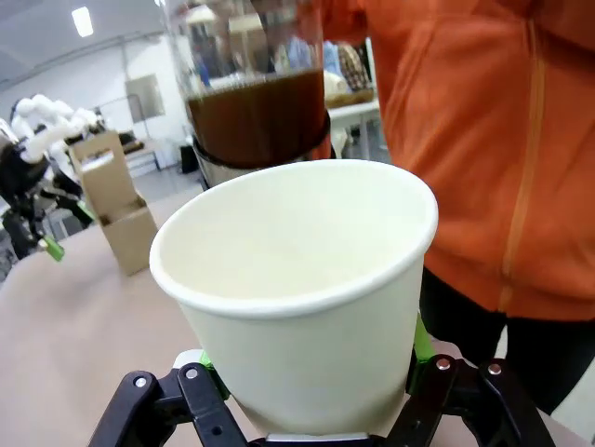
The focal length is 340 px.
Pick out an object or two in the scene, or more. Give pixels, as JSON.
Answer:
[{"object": "cup", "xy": [307, 307]}]

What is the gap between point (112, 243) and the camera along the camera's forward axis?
1.551 feet

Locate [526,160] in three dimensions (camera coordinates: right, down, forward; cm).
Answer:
(17.0, -5.2, 20.9)

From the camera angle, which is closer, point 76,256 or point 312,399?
point 312,399

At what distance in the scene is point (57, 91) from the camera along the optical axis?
453.0 centimetres

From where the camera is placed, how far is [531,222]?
22.0cm

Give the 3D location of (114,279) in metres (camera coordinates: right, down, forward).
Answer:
(-0.298, 0.081, 0.493)

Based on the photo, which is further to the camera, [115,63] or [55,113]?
[115,63]

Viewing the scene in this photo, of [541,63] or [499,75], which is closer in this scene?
[541,63]

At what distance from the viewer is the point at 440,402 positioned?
0.272ft

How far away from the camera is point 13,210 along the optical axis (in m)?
0.340

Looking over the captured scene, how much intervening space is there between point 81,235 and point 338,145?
2412mm

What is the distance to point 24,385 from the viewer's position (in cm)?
28.5

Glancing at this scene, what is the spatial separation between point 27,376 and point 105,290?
0.196 m

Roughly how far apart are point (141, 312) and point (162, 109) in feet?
20.260

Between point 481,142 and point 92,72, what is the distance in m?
6.501

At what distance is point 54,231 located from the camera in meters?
1.770

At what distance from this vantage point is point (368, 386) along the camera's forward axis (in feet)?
0.293
